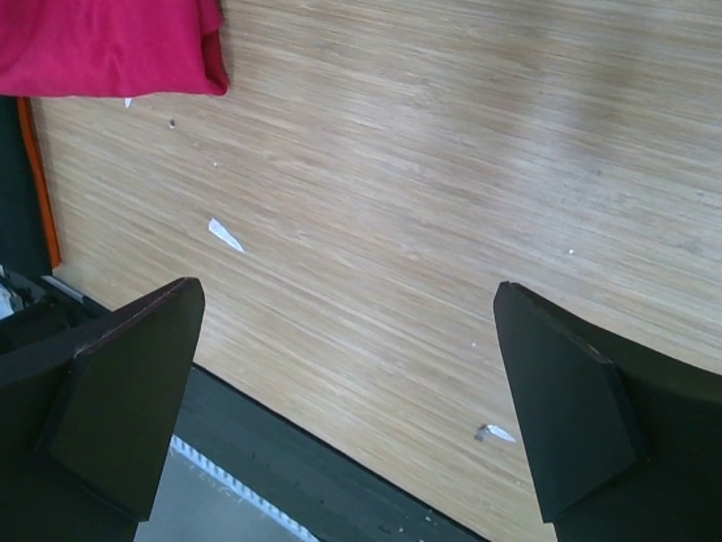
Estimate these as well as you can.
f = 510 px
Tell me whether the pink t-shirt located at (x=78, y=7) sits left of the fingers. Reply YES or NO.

YES.

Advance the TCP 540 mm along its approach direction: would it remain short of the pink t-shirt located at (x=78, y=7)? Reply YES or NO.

NO.

